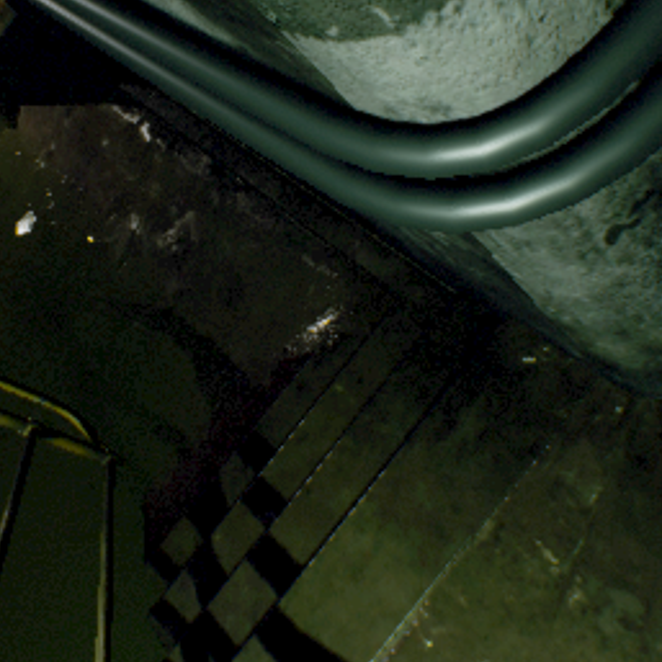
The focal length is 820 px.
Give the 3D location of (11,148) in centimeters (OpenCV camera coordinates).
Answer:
(-211, -120, 511)

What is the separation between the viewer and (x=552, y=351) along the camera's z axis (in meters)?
2.07

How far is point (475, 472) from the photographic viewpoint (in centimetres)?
207

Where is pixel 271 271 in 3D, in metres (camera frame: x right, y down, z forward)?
(-0.25, -0.25, 3.35)

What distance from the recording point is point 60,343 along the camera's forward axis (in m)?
4.25

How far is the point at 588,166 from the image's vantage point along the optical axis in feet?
3.17

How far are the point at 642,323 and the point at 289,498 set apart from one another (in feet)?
4.65

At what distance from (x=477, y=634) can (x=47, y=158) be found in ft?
12.7

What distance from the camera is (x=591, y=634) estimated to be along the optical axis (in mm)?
1849

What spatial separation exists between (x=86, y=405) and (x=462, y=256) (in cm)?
274

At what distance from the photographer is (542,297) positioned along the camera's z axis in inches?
60.6

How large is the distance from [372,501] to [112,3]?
1.34m

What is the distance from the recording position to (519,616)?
1.92 metres

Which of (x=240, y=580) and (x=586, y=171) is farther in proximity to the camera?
(x=240, y=580)

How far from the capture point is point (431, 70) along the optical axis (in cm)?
88

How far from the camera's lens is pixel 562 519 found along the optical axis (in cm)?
194

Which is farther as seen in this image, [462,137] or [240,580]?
[240,580]

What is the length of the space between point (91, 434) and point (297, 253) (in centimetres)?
132

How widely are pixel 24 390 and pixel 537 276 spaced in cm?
272

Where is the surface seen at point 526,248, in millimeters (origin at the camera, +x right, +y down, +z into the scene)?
(292, -135, 1305)
